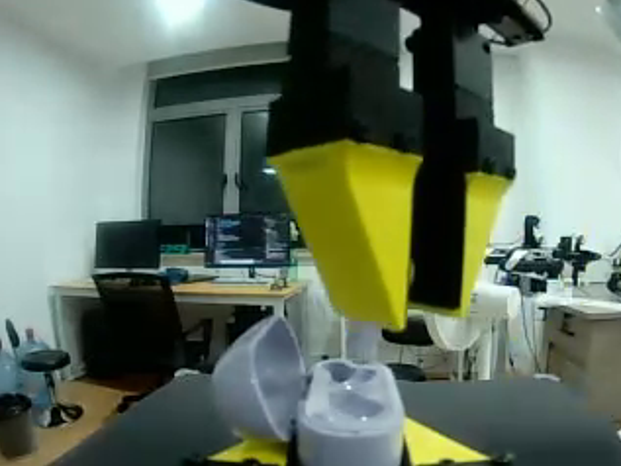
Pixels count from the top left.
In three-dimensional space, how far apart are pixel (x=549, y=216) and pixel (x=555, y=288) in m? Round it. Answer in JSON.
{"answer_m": 1.2}
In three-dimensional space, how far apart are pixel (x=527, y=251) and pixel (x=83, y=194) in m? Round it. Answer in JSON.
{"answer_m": 2.9}
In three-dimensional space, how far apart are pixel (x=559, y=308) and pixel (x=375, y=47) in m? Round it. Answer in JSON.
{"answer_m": 1.7}
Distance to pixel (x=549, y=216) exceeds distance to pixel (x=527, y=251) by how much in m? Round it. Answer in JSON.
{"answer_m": 0.9}
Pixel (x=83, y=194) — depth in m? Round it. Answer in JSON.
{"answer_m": 2.8}
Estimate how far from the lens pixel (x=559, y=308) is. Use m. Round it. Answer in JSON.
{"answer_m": 1.4}
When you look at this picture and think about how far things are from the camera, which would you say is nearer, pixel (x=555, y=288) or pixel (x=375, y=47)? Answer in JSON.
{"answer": "pixel (x=375, y=47)"}
